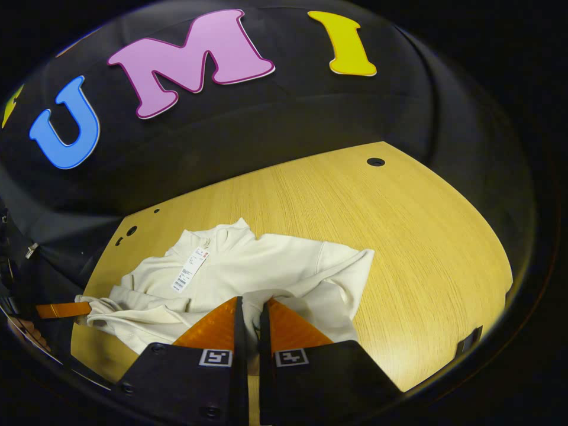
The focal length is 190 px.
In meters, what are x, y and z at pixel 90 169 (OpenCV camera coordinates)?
(-0.546, -0.155, 0.315)

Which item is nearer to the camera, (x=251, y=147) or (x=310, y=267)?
(x=310, y=267)

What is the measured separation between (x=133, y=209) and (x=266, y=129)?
0.565m

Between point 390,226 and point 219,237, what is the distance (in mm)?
359

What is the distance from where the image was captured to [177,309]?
0.256 meters

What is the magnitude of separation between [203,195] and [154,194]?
181 millimetres

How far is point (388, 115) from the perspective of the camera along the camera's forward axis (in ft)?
1.751

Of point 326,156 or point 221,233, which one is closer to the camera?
point 221,233

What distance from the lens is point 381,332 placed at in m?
0.190

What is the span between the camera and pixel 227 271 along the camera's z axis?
12.73 inches

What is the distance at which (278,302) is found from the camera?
129 millimetres

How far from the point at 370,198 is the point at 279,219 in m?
0.219

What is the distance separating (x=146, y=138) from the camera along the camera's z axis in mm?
359

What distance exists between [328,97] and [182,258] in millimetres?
615

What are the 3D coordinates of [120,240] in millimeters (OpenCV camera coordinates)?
(-568, 110, 477)

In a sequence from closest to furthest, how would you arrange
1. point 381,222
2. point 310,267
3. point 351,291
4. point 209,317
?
point 209,317 < point 351,291 < point 310,267 < point 381,222

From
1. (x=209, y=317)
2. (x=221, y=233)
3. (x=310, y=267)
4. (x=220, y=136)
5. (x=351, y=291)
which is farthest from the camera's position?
(x=220, y=136)

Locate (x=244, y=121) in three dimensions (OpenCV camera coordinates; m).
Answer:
(-0.096, -0.280, 0.447)

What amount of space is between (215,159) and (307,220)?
346mm

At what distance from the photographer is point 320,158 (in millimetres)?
602

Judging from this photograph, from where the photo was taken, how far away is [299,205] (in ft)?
1.447

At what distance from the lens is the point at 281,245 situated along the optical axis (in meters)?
0.349

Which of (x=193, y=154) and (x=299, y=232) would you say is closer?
(x=299, y=232)
